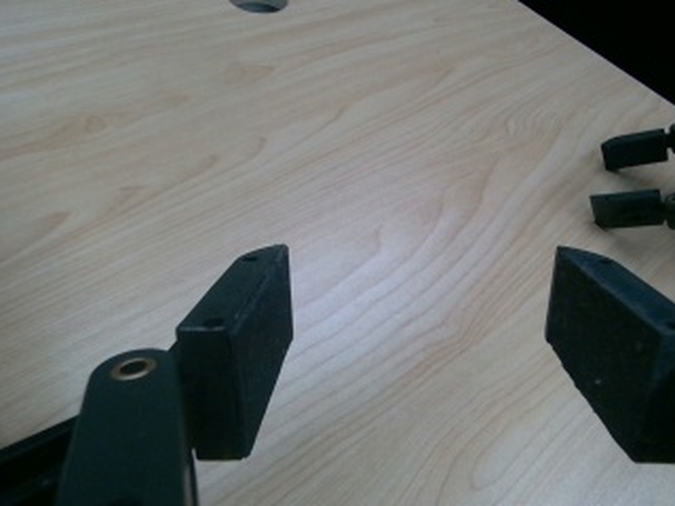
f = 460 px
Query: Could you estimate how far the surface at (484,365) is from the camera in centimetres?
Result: around 22.1 cm
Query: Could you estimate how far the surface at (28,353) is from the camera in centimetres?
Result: around 20.3 cm
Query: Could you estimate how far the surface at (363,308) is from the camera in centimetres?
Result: around 23.2 cm
